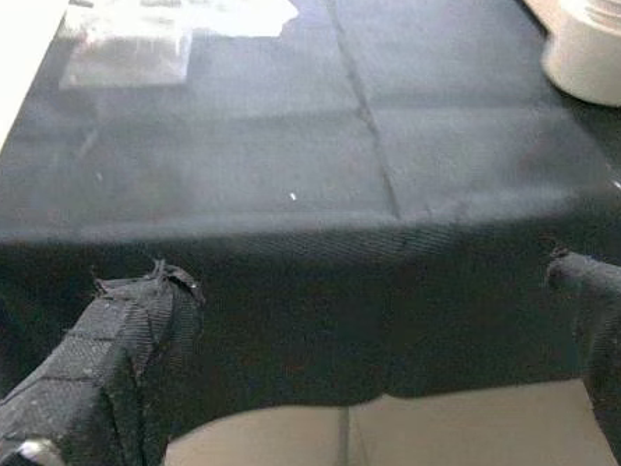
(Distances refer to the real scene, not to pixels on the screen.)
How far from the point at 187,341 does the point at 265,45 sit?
251 millimetres

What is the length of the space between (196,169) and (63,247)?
59 millimetres

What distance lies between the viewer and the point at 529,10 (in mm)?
342

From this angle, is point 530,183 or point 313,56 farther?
point 313,56

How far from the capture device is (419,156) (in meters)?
0.234

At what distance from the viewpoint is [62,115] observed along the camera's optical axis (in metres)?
0.264

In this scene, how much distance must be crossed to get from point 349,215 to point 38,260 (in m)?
0.115

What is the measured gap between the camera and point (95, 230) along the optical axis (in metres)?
0.208

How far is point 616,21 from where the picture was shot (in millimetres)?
247

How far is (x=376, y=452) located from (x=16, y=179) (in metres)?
0.723

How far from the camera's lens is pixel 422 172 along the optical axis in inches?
8.95

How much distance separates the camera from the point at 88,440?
64 mm

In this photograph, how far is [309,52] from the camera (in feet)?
1.015

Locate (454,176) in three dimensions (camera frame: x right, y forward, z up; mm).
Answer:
(58, 224, 23)

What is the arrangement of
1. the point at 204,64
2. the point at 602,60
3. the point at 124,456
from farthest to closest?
the point at 204,64 > the point at 602,60 > the point at 124,456

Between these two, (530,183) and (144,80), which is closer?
(530,183)

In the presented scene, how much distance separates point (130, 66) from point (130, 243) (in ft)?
0.427

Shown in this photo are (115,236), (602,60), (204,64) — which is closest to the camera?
(115,236)

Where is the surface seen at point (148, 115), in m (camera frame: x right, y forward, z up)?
(-0.075, 0.265, 0.055)

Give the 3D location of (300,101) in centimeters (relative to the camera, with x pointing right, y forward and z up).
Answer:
(-0.4, 27.4, 6.4)

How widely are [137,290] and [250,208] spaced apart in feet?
0.431

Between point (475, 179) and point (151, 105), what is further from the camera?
point (151, 105)

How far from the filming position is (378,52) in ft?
1.000
